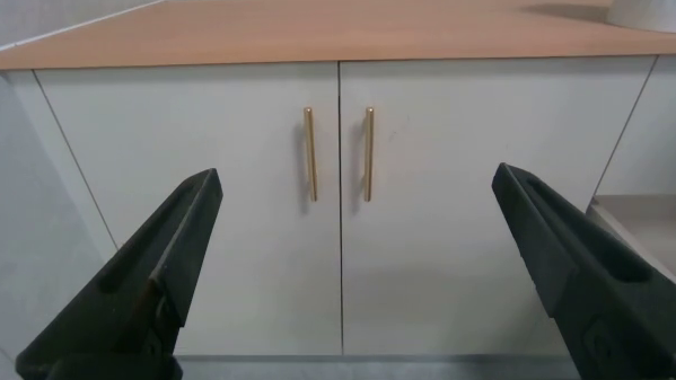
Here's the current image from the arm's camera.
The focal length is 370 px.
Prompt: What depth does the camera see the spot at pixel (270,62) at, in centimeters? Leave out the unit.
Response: 48.1

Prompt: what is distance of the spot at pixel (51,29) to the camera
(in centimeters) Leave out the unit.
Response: 57.2

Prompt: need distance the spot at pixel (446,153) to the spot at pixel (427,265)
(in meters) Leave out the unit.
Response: 0.242

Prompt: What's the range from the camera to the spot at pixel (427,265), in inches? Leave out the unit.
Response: 27.5

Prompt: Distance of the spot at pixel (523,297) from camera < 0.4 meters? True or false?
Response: False.

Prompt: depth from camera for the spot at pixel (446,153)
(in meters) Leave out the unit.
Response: 0.561

